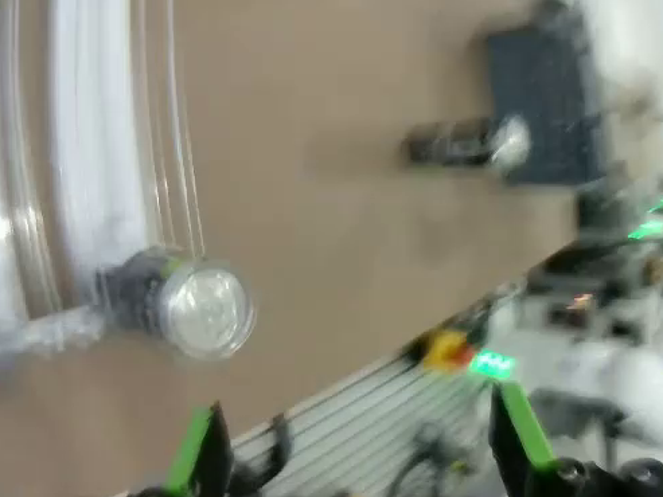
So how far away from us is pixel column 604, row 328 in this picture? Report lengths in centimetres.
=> About 262.2 cm.
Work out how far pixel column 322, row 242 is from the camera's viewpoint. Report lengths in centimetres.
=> Around 50.5 cm.
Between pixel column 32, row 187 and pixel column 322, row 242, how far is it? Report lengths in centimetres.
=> They're about 28.9 cm apart.
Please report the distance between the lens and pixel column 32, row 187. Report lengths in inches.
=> 12.0 in.
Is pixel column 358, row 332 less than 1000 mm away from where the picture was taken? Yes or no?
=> yes
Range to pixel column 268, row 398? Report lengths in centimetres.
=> Looks like 46.8 cm.
